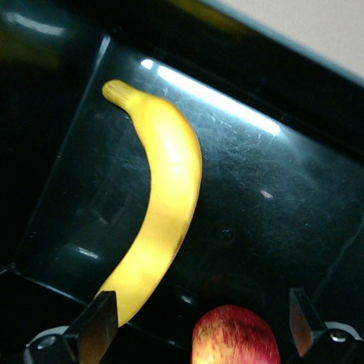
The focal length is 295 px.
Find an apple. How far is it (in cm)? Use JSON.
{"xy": [233, 337], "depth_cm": 19.8}
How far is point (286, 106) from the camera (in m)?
0.22
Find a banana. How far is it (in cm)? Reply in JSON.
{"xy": [164, 206], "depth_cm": 20.0}
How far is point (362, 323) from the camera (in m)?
0.26
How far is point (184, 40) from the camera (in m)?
0.18
